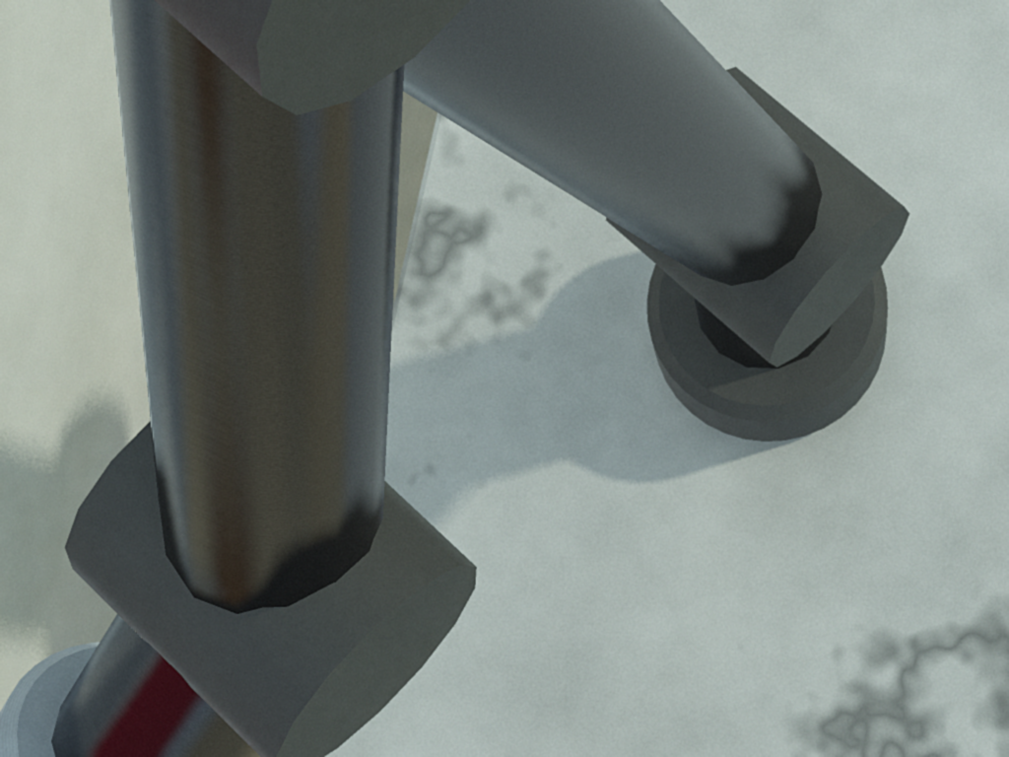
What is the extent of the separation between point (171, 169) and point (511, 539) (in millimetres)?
433

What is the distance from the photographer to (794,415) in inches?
29.73

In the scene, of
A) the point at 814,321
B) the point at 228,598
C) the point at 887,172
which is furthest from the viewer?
the point at 887,172

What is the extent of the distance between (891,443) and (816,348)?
4.7 centimetres

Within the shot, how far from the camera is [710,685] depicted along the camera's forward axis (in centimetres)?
77.0

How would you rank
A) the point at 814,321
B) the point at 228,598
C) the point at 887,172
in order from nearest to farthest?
1. the point at 228,598
2. the point at 814,321
3. the point at 887,172

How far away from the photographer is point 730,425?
0.77m

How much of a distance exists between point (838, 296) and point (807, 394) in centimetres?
7.7

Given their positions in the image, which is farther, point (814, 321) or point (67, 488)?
point (67, 488)

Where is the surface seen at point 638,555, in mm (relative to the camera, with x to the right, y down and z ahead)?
(42, 55, 783)

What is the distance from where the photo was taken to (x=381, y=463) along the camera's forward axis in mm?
462

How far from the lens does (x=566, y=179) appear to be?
497 mm

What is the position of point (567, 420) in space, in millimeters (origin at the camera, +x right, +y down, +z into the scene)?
(20, 13, 797)

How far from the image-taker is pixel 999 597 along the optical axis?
765 millimetres

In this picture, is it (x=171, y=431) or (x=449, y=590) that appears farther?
(x=449, y=590)

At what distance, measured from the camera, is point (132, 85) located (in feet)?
1.18

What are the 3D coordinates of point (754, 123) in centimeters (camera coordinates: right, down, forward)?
(5.6, -5.7, 56.3)

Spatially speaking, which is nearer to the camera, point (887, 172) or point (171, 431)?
point (171, 431)

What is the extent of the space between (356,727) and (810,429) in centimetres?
29.6

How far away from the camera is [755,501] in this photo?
782mm

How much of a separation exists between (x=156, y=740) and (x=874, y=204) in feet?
0.83

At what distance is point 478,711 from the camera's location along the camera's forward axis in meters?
0.78

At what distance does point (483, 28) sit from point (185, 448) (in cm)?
9.6
